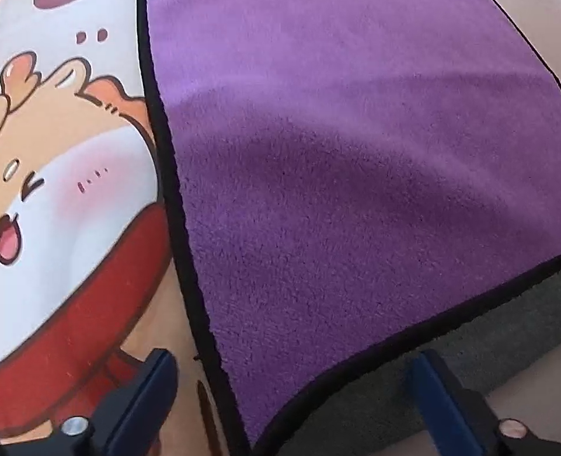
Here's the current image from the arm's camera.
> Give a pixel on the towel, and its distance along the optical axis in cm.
(351, 145), 15cm
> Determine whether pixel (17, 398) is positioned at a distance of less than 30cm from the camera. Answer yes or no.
Yes
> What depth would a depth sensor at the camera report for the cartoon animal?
Maybe 13cm.
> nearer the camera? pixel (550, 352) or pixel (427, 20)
The closer one is pixel (550, 352).
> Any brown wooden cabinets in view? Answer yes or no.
No
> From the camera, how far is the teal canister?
I can't spot any teal canister.
